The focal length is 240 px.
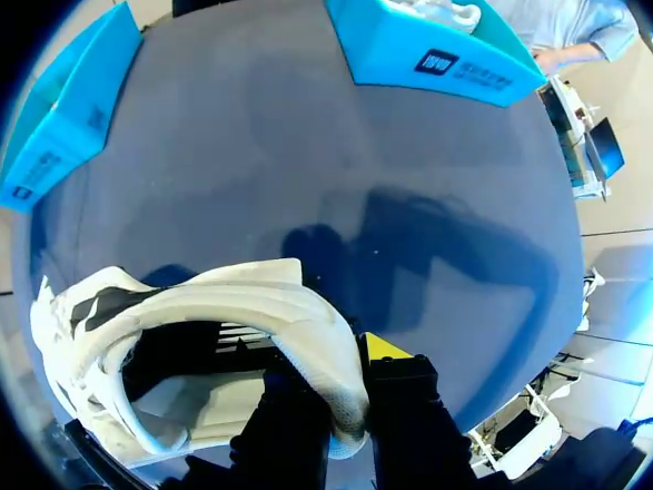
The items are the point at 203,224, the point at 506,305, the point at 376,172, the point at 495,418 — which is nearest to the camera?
the point at 203,224

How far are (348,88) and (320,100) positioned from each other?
1.94 inches

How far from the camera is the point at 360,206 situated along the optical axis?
0.897 ft

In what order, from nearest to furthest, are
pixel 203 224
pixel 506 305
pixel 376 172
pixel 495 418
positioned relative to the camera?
pixel 203 224, pixel 376 172, pixel 506 305, pixel 495 418

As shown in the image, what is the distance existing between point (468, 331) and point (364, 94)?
38.7 cm

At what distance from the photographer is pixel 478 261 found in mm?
299

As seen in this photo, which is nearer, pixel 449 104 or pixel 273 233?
pixel 273 233

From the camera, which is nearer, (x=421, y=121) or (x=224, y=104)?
(x=224, y=104)

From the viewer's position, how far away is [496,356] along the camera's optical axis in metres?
0.299

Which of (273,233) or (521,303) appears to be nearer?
(273,233)

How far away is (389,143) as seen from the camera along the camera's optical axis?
285 millimetres

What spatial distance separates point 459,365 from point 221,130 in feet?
1.562

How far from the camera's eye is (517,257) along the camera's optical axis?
1.037 ft

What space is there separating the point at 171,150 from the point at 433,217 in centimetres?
36.1

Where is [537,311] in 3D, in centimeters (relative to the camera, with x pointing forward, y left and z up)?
(32.4, -43.5, -13.9)

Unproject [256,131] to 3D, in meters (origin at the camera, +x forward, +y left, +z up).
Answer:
(0.258, 0.090, 0.139)

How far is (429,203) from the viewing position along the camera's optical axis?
28.9cm

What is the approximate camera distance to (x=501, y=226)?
311mm

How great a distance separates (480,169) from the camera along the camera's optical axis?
0.310m

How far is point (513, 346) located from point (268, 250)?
0.458m

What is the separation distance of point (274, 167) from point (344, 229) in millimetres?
111

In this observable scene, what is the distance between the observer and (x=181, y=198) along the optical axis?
240 millimetres

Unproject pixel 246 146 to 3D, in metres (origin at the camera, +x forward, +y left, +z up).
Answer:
(0.256, 0.100, 0.119)
